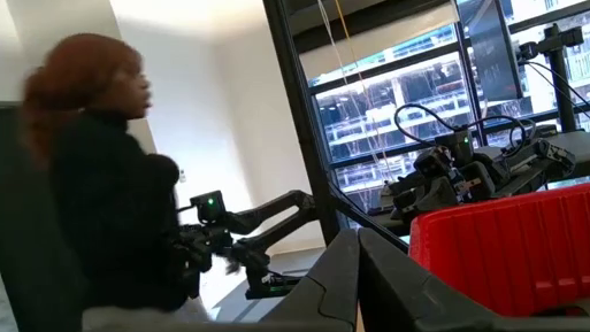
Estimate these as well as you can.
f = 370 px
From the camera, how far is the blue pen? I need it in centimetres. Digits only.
not in frame
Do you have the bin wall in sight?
yes
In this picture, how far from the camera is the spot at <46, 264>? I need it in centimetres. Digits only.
239.9
